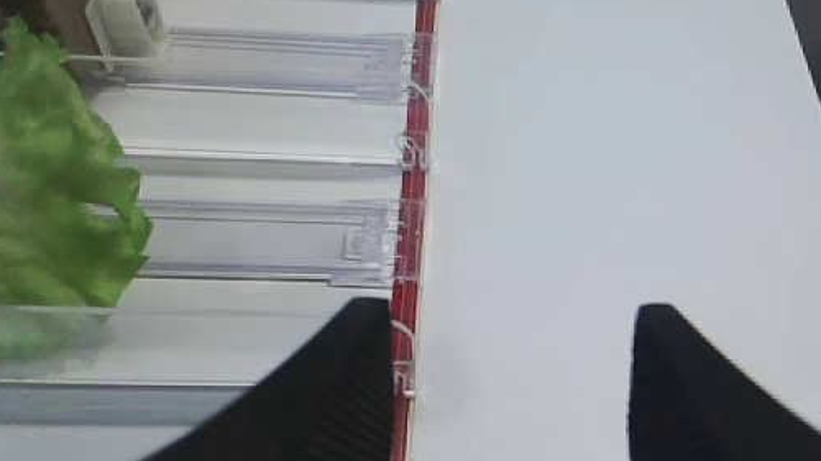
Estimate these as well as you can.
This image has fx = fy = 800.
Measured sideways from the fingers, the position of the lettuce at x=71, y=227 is 0.15 metres to the left.
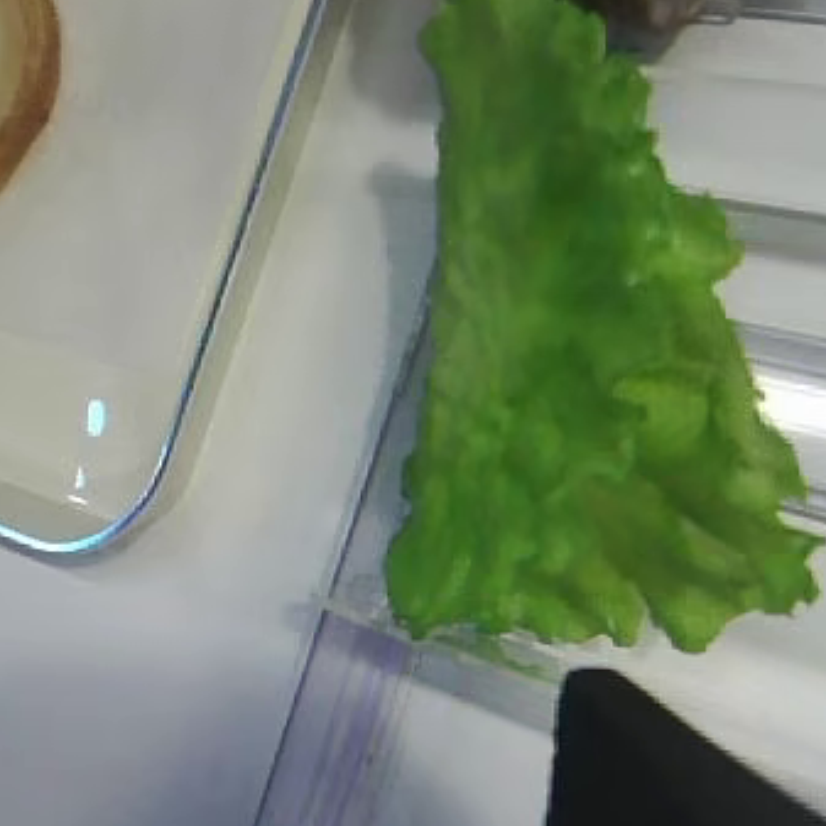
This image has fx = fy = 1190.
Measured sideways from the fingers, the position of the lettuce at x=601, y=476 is 0.05 metres to the right.
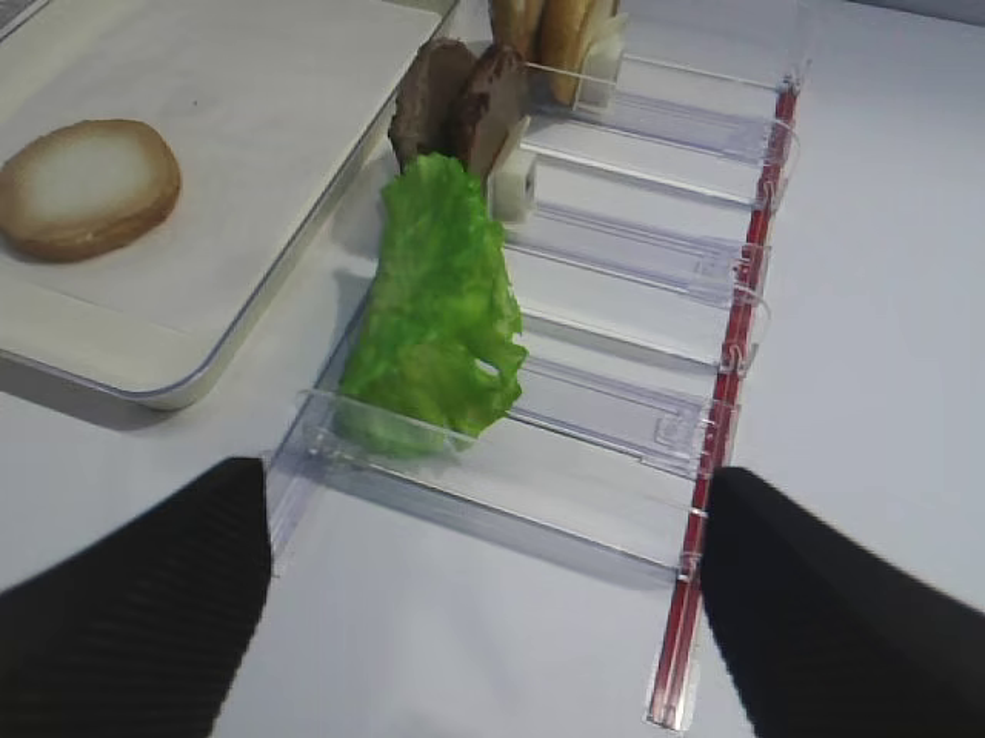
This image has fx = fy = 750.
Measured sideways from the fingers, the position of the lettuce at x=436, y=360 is 0.02 metres to the left.
